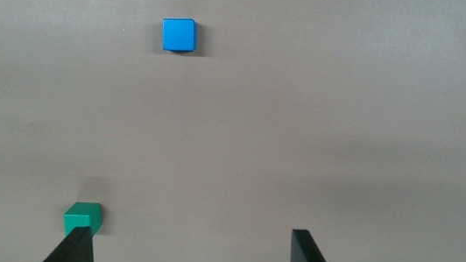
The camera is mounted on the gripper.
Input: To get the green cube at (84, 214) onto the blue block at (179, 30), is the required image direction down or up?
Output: Up.
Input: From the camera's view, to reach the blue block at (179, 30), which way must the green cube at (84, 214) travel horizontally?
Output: Right.
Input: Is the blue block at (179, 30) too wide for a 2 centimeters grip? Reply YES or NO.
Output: YES.
